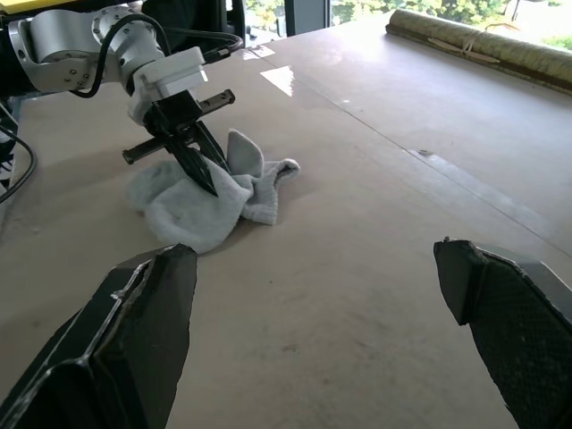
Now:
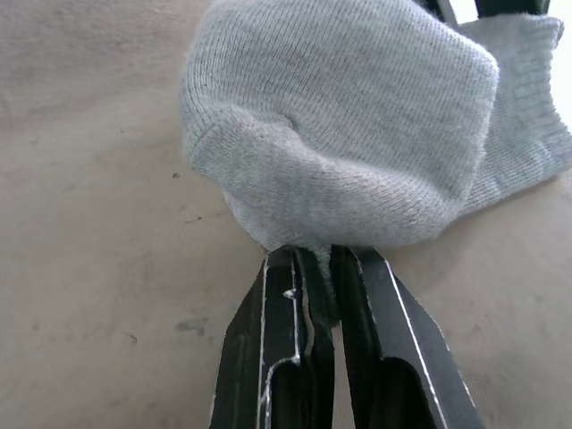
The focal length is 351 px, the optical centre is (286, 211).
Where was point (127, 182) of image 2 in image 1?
[247, 280]
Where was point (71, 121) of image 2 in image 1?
[217, 257]
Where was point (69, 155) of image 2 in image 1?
[219, 271]
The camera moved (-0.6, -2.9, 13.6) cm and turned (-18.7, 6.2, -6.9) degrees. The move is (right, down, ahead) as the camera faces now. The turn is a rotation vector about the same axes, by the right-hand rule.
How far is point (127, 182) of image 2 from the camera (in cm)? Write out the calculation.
Match in image 1: (247, 280)
Lens distortion: small
Corrected for the turn = (247, 280) rotated by (18.7, -6.2, 6.9) degrees = (207, 157)
Disparity in x = 207 - 127 = 80 px
Pixels from centre = 207 - 286 = -79 px
Depth = (focal length * move right - pixels from centre * move ahead) / disparity = (351 * (-0.6) - (-79) * 13.6) / 80 = (-210.6 - (-1074.4)) / 80 = 863.8 / 80 = 10.8 cm
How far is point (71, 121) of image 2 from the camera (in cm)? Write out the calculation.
Match in image 1: (217, 257)
Lens distortion: small
Corrected for the turn = (217, 257) rotated by (18.7, -6.2, 6.9) degrees = (177, 130)
Disparity in x = 177 - 71 = 106 px
Pixels from centre = 177 - 286 = -109 px
Depth = (focal length * move right - pixels from centre * move ahead) / disparity = (351 * (-0.6) - (-109) * 13.6) / 106 = (-210.6 - (-1482.4)) / 106 = 1271.8 / 106 = 12.0 cm
